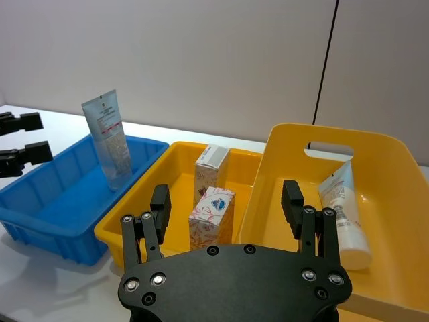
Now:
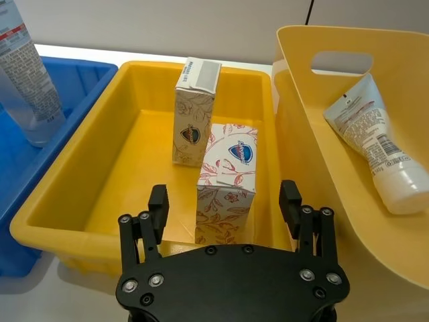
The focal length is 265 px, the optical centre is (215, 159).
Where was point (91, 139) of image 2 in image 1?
[144, 188]
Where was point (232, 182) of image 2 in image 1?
[207, 219]
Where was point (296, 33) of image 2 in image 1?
[289, 130]
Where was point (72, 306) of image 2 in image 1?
[114, 288]
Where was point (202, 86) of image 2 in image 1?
[211, 163]
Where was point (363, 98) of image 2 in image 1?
[340, 178]
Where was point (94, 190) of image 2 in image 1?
hidden
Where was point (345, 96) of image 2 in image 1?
[333, 175]
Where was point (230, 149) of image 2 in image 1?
[212, 201]
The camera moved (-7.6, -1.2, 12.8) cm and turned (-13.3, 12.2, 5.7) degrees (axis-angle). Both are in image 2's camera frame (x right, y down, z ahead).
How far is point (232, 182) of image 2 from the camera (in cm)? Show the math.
In image 1: (207, 219)
Lens distortion: small
With the camera's turn undone = (207, 219) rotated by (13.3, -12.2, -5.7) degrees = (153, 160)
Shift in x = 153 - 232 = -79 px
Pixels from centre = 153 - 215 = -62 px
Depth = (focal length * move right - pixels from centre * move ahead) / shift = (265 * (-7.6) - (-62) * 12.8) / (-79) = (-2014 - (-793.6)) / (-79) = -1220.4 / (-79) = 15.4 cm
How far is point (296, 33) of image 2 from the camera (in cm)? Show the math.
In image 1: (289, 130)
Lens distortion: small
With the camera's turn undone = (289, 130) rotated by (13.3, -12.2, -5.7) degrees = (227, 62)
Shift in x = 227 - 296 = -69 px
Pixels from centre = 227 - 215 = 12 px
Depth = (focal length * move right - pixels from centre * move ahead) / shift = (265 * (-7.6) - 12 * 12.8) / (-69) = (-2014 - 153.6) / (-69) = -2167.6 / (-69) = 31.4 cm
